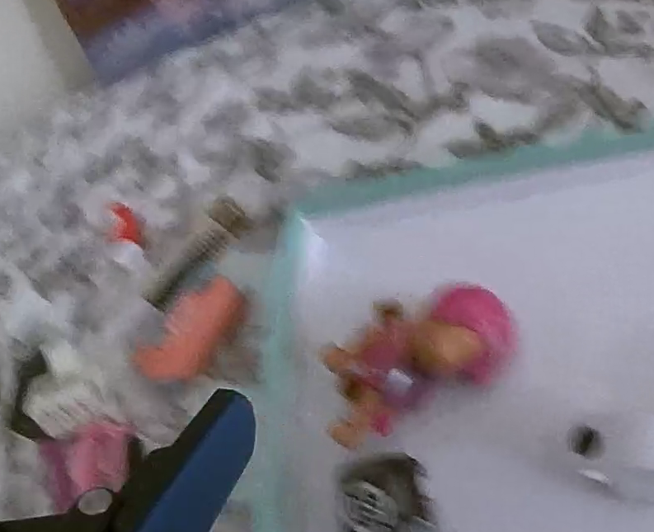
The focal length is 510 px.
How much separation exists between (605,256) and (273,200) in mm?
198

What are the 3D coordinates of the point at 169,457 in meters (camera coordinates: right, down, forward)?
(-0.031, 0.035, 0.087)

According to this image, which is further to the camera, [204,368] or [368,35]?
[368,35]

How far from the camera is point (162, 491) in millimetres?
78

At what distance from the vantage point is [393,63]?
1.115 ft

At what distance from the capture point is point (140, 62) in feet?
1.73

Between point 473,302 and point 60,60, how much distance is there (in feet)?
2.21

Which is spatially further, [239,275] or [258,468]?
[239,275]

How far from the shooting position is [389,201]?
0.25 meters

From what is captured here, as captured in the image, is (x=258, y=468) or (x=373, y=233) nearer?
(x=258, y=468)

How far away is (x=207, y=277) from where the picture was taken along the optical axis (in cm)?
28.2

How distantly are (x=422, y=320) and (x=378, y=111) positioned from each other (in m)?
0.18

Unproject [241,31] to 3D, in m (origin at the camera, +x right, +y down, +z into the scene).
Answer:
(-0.098, -0.232, 0.473)

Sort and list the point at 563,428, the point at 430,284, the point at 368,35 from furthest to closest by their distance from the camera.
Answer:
1. the point at 368,35
2. the point at 430,284
3. the point at 563,428

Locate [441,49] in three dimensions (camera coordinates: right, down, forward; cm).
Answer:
(7.5, -15.3, 32.7)

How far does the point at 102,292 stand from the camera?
354mm

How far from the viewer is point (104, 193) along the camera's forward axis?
1.390 ft

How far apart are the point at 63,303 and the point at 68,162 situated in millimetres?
202

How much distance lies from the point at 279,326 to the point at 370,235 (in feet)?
0.23

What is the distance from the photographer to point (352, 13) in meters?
0.40

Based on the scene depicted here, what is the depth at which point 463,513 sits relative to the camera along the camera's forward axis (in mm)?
179

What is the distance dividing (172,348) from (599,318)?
8.40 inches

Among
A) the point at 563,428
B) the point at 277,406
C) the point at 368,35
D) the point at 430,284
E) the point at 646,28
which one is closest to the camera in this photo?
the point at 563,428
